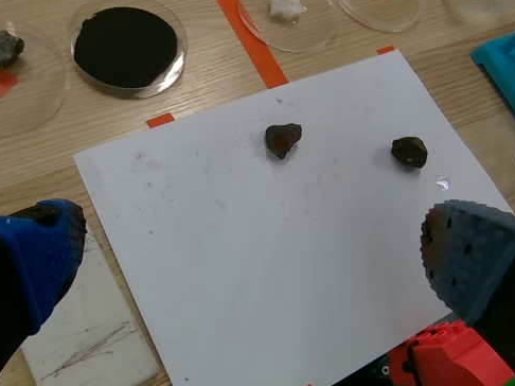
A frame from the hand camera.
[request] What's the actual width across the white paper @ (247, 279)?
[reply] about 20.8 cm
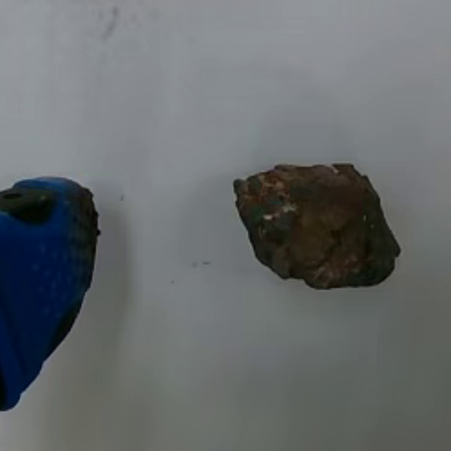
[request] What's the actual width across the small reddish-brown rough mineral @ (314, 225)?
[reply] about 2.2 cm
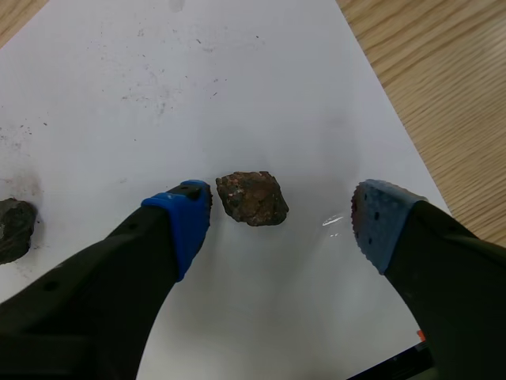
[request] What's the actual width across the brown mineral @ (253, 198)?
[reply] about 2.2 cm
